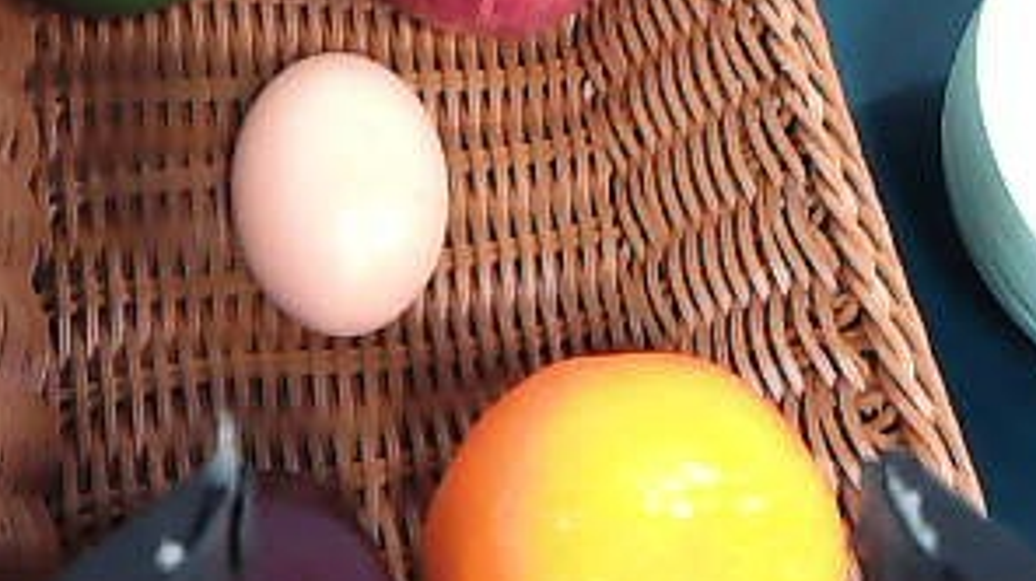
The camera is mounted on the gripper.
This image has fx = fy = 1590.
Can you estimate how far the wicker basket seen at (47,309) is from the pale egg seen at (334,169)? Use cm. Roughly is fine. About 7 cm apart.
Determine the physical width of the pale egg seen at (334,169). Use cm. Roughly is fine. Close to 4 cm.
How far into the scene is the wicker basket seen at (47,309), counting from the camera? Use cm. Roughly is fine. Looks like 33 cm.
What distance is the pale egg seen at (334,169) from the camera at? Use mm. 314 mm.
